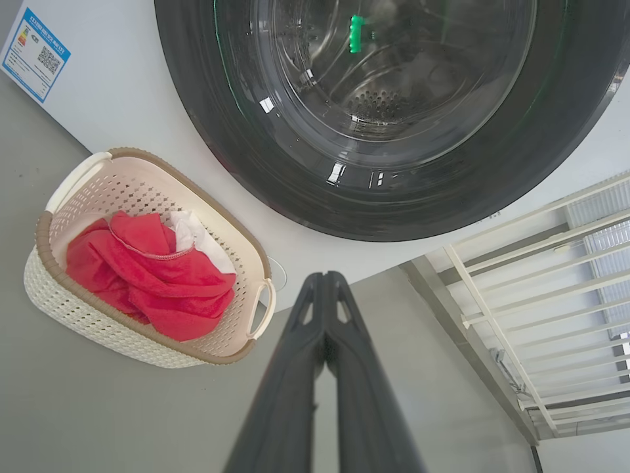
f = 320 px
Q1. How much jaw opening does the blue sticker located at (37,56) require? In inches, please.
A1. around 3.1 inches

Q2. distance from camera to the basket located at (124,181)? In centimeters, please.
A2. around 46.9 centimeters

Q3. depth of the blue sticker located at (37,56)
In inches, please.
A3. around 16.6 inches

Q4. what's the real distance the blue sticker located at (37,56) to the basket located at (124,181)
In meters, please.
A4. around 0.207 meters

